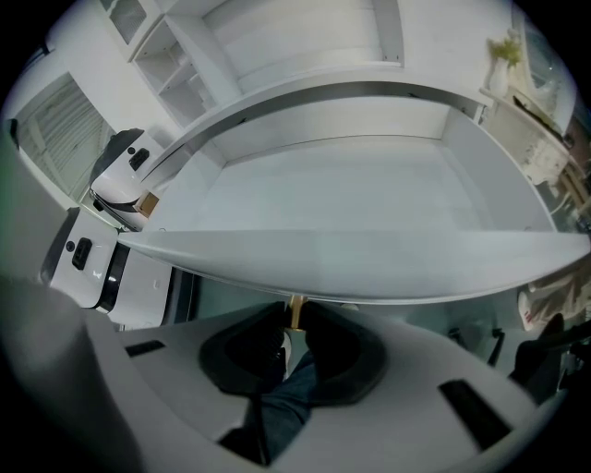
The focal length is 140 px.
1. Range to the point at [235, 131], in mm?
249
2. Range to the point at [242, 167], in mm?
287
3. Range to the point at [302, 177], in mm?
208
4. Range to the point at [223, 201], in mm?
251
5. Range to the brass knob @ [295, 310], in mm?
96
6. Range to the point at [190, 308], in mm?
864
